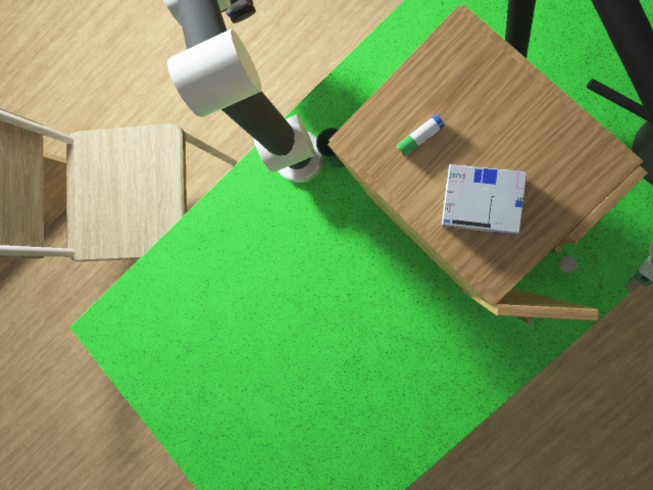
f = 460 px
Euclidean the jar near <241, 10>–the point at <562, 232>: 38.6 inches
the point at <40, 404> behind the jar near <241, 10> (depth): 38.0 inches
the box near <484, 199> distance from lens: 21.8 inches
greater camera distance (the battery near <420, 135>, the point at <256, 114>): The point at <256, 114>
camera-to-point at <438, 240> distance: 23.3 inches
